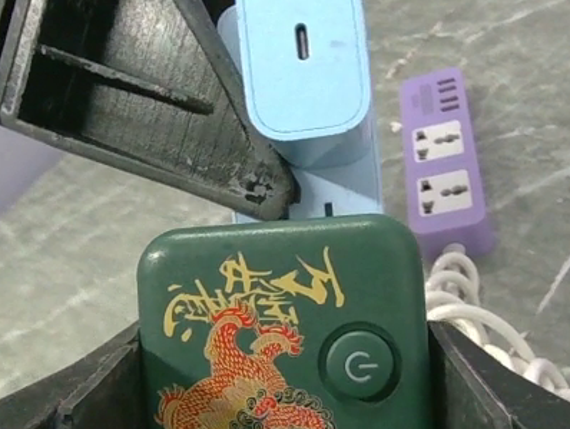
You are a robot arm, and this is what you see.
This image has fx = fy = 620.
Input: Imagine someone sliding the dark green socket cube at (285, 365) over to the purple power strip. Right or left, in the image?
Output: right
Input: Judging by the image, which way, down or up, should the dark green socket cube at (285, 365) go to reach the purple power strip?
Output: up
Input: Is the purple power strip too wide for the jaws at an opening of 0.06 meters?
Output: no
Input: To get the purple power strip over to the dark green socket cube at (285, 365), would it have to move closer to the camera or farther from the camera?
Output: closer
